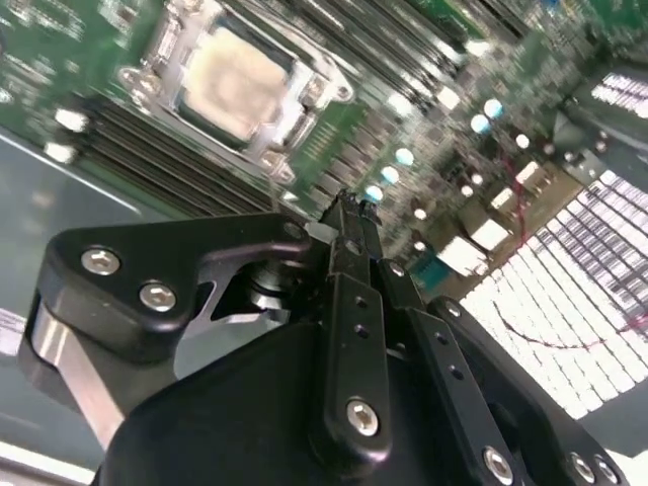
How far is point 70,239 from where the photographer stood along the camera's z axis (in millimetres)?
71

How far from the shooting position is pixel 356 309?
8.9 cm

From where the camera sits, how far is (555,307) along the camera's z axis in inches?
6.84

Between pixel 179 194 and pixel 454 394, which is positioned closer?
pixel 454 394

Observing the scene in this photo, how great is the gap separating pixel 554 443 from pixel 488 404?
0.061 feet

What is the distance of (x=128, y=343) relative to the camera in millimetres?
66

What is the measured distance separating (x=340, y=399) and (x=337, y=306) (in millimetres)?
25

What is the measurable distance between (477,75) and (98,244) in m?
0.190

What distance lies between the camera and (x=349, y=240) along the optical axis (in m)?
0.124

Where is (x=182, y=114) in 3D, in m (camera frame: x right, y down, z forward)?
(-0.072, -0.065, 0.206)

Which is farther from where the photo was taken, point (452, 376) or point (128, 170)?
point (128, 170)

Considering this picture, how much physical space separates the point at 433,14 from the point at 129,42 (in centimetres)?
14.4

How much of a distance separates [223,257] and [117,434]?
0.141ft

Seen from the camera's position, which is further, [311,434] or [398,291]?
[398,291]

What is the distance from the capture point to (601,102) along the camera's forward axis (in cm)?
18.4

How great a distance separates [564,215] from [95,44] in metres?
0.243

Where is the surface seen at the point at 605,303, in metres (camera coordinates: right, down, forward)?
(0.111, 0.024, 0.155)

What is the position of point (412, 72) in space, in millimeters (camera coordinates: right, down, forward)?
(44, -83, 196)

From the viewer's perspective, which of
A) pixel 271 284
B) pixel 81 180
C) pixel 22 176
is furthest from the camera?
pixel 81 180

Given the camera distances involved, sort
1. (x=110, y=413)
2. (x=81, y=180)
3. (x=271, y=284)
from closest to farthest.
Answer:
(x=110, y=413) → (x=271, y=284) → (x=81, y=180)

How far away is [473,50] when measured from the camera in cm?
17.7

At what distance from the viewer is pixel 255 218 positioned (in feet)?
0.348

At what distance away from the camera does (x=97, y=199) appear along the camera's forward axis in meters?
0.221
